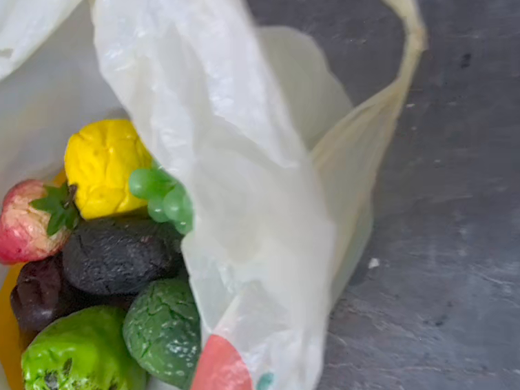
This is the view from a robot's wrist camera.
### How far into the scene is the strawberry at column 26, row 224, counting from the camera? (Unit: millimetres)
307 millimetres

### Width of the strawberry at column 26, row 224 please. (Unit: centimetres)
4.6 centimetres

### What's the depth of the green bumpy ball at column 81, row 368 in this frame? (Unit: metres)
0.265 metres

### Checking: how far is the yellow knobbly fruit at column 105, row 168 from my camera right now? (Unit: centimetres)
29.5 centimetres

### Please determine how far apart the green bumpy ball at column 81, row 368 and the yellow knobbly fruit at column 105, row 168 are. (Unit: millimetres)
113 millimetres

